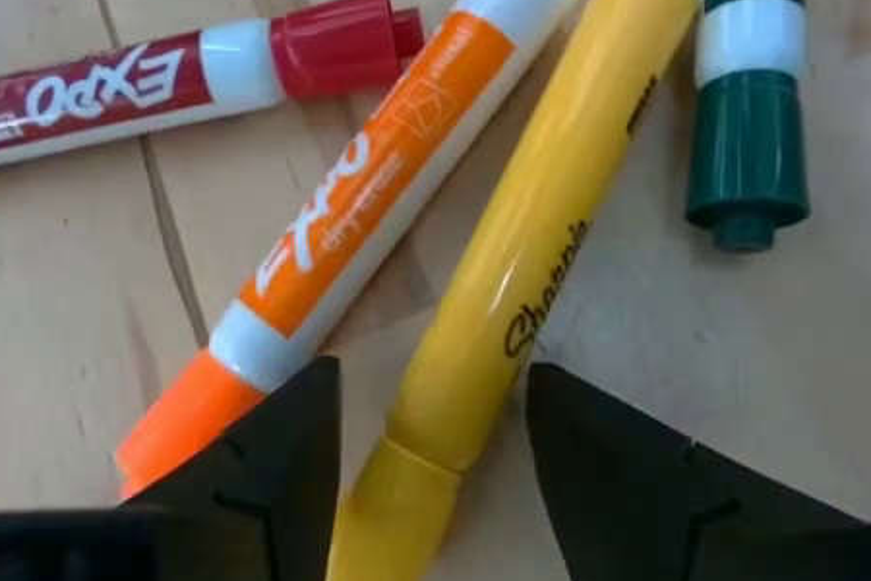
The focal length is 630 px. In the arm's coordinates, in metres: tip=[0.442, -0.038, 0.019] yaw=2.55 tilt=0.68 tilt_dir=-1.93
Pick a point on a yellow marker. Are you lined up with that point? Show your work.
Yellow marker: pixel (506, 303)
Spot straight below the gripper: (442, 388)
Error right in the image ≈ 0.012 m
Error up in the image ≈ 0.011 m
Image right, in the arm's axes = (cos(yaw), sin(yaw)) = (cos(2.55), sin(2.55)) = (-0.830, 0.558)
Image up, in the arm's axes = (-sin(yaw), cos(yaw)) = (-0.558, -0.830)
Move = error right × image right + error up × image up = 0.012 × (-0.830, 0.558) + 0.011 × (-0.558, -0.830) = (-0.016, -0.002) m
New position = tip + move = (0.442, -0.038) + (-0.016, -0.002) = (0.426, -0.040) m
Distance to move = √((-0.016)² + (-0.002)²) = 0.016 m
Lined up (within 0.02 m)? 0.016 < 0.02, so yes
